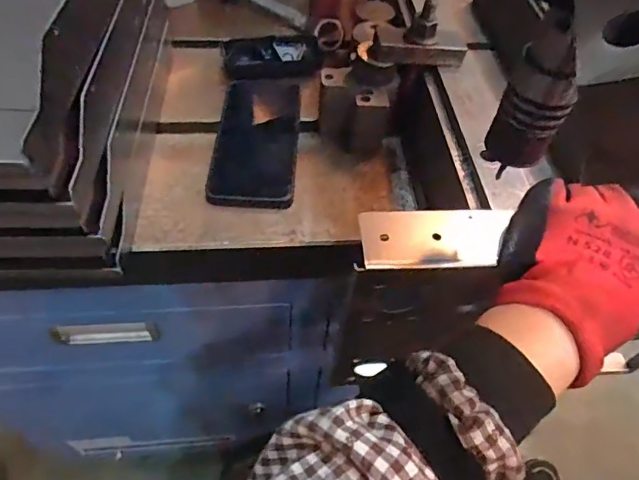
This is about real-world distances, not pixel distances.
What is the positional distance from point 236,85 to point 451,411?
15.93 inches

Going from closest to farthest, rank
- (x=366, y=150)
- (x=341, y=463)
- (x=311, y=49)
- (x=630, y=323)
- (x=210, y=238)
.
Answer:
(x=341, y=463), (x=630, y=323), (x=210, y=238), (x=366, y=150), (x=311, y=49)

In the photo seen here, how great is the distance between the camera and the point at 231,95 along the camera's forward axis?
19.63 inches

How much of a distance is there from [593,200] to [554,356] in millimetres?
121

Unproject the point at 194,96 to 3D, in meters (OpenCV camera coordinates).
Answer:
(-0.138, -0.158, 0.522)

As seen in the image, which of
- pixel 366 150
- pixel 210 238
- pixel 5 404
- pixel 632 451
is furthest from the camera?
pixel 632 451

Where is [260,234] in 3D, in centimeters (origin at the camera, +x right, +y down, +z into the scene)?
(-5.1, -0.4, 40.7)

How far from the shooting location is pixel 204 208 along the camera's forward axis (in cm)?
42.0

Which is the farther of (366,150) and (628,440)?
(628,440)

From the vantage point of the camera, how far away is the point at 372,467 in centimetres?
20.0

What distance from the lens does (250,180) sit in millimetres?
436

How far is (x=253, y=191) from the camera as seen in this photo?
1.408ft

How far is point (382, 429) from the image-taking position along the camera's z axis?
0.222m

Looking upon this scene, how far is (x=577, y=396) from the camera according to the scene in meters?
1.116

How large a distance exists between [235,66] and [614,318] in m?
0.434

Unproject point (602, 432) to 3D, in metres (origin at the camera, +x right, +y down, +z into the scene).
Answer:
(0.663, 0.451, 1.114)

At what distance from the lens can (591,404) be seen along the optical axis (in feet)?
3.687

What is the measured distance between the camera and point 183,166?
0.457 meters

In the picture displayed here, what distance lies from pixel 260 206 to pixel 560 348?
0.264 metres

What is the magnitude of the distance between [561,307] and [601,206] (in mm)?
91

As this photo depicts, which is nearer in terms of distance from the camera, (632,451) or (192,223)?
(192,223)

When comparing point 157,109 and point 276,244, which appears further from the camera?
point 157,109

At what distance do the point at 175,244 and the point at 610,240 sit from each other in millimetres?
315
